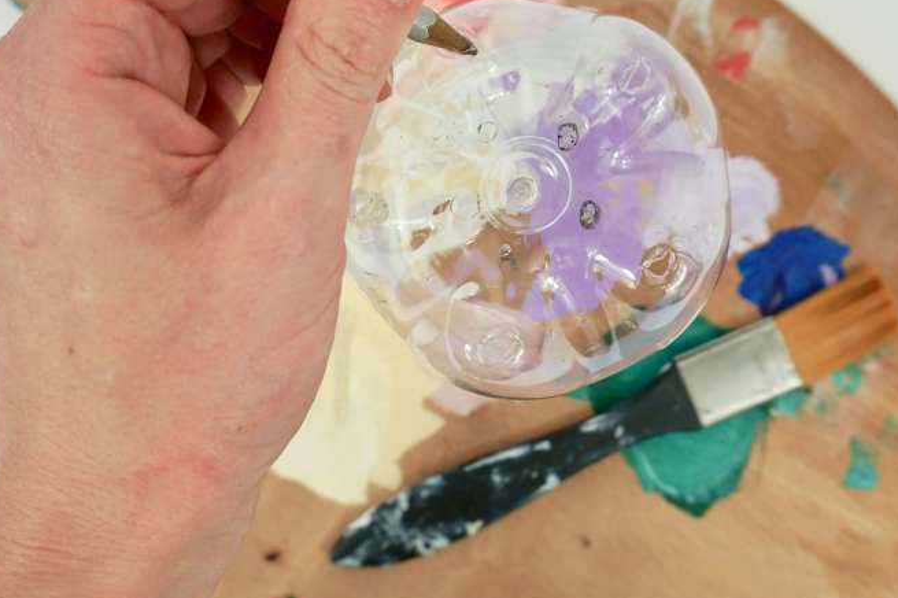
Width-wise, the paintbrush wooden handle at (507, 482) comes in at 0.017 meters.
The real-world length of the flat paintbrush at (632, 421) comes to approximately 0.180 meters.
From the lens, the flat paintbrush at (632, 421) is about 0.388 meters away.
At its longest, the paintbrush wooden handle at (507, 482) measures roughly 0.115 meters.
